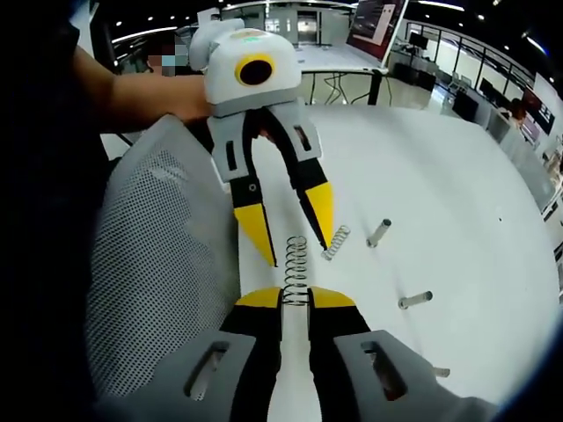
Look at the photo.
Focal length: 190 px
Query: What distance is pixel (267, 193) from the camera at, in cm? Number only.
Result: 30
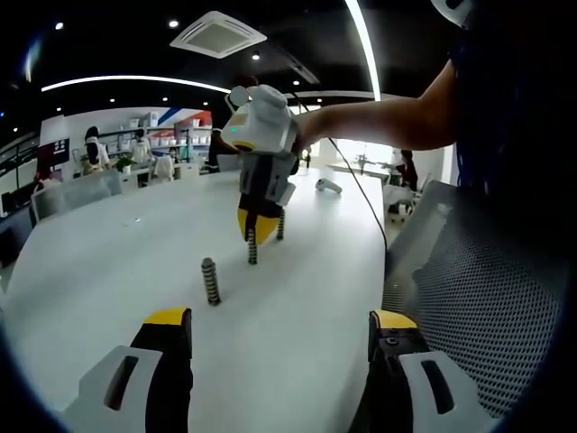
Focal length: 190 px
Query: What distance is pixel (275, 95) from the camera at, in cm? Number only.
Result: 17
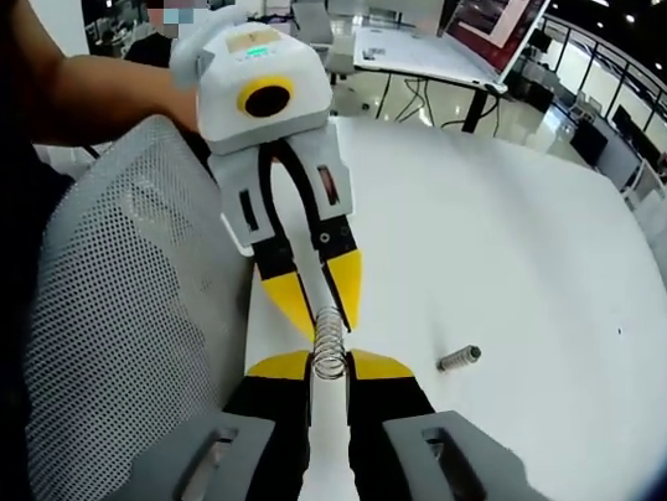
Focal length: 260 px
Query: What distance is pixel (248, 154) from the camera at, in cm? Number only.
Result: 14
